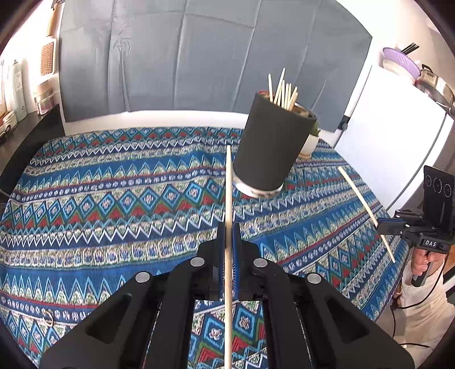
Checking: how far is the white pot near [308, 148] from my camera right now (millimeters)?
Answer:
452 mm.
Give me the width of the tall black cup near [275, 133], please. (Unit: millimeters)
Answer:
99 mm.
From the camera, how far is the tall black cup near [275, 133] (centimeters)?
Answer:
24.0 cm.
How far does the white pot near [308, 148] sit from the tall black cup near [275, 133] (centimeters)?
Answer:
26.9 cm.
